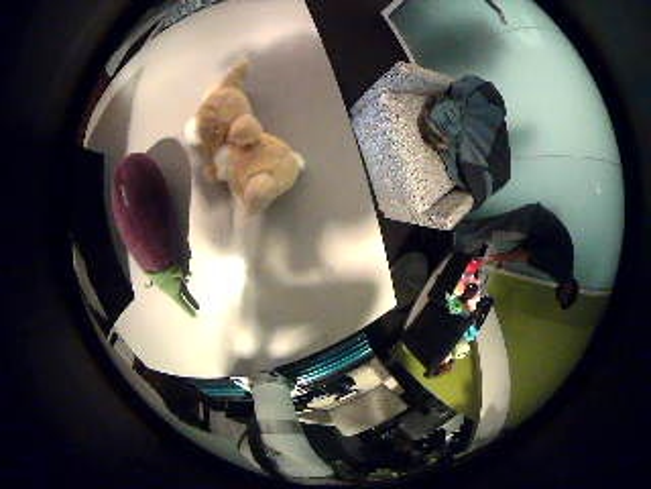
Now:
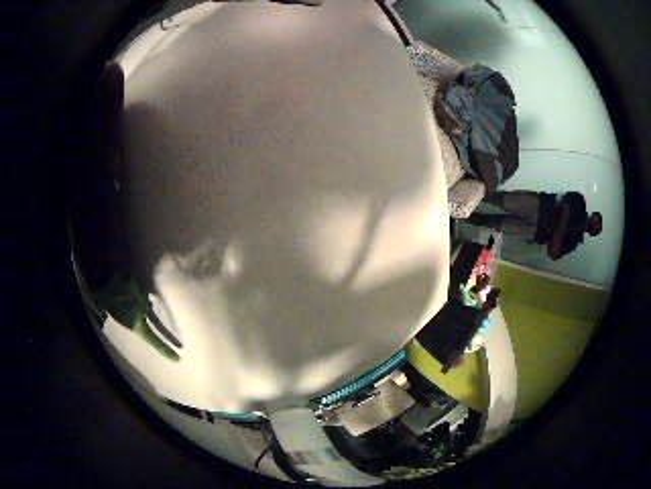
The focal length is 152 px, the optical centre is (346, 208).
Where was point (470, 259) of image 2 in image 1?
[458, 269]
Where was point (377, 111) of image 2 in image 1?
[308, 175]
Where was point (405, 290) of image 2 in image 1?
[339, 286]
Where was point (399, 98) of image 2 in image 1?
[328, 161]
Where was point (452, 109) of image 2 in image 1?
[436, 124]
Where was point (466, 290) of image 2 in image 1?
[452, 298]
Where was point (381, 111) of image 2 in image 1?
[312, 175]
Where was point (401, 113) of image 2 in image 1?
[329, 171]
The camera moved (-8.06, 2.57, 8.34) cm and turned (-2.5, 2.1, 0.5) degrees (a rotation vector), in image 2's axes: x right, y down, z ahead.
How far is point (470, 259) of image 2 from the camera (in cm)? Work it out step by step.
In image 1: (458, 269)
Lens distortion: too large to triangulate
Depth ≈ 70.9 cm
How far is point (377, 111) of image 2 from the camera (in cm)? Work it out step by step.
In image 1: (308, 175)
Lens distortion: too large to triangulate
Depth ≈ 10.6 cm
